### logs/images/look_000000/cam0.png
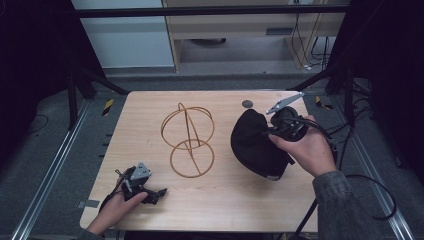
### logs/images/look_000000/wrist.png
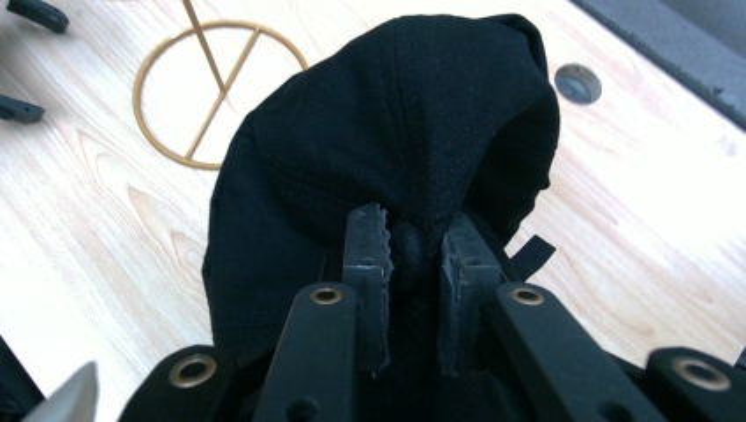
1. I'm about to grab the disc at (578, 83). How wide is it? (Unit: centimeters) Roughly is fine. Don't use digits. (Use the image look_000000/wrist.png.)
Five centimetres.
